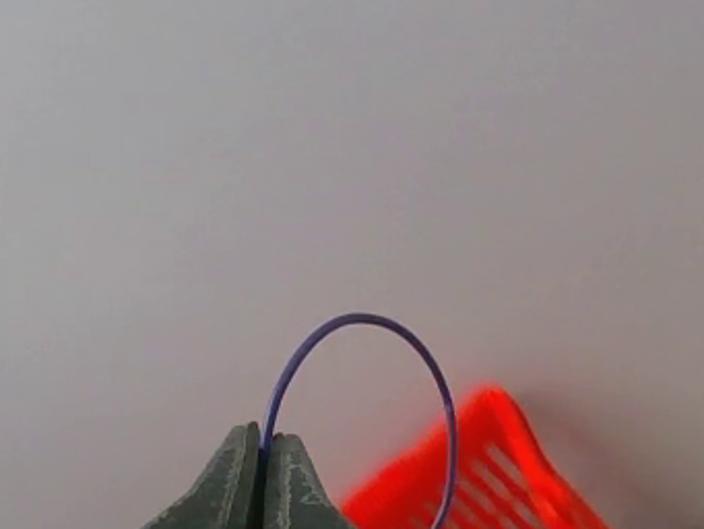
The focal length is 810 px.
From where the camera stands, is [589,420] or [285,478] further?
[589,420]

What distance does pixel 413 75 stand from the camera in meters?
0.498

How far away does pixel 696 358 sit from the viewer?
0.590 meters

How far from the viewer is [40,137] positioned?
1.589 feet

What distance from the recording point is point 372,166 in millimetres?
515

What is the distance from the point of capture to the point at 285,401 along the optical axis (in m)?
0.567

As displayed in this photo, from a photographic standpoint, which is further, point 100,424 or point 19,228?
point 100,424

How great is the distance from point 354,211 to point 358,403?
142 mm

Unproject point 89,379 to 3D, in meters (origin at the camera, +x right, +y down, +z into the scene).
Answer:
(-0.181, 0.079, 0.544)

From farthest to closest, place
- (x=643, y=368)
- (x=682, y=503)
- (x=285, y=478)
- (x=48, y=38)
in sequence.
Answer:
(x=682, y=503)
(x=643, y=368)
(x=48, y=38)
(x=285, y=478)

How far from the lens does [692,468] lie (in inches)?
24.71

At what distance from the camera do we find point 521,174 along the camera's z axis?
527 mm

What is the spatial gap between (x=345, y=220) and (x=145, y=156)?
13.1cm

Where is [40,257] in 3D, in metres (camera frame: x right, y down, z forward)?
(-0.200, -0.005, 0.510)

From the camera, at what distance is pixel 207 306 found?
0.535 m

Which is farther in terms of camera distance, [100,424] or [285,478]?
[100,424]

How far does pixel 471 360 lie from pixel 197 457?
210 millimetres

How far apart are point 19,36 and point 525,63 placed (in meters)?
0.294

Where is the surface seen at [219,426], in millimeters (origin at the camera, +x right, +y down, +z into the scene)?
(-95, 116, 569)

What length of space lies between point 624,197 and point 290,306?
229mm

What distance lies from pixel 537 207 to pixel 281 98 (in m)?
0.178

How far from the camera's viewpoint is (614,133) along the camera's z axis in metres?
0.524

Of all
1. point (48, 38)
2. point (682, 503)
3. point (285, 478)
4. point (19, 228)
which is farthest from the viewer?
point (682, 503)
